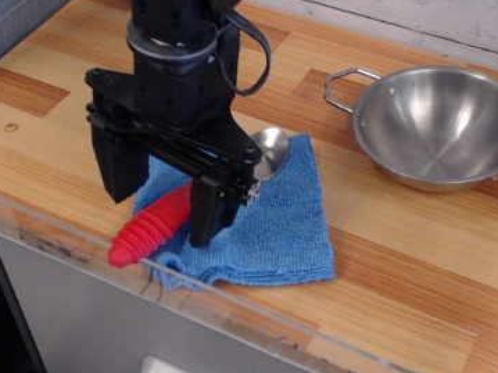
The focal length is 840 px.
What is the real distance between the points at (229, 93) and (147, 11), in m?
0.071
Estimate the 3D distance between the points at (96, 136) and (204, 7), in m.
0.101
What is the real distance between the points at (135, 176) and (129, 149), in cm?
2.0
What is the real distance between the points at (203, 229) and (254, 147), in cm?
5.3
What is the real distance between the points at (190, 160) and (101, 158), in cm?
5.4
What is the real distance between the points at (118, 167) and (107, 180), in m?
0.012
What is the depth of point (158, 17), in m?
0.353
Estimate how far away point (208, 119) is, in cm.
39.7
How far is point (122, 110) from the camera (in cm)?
41.9
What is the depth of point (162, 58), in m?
0.356
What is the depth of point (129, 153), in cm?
43.4
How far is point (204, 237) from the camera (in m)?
0.415
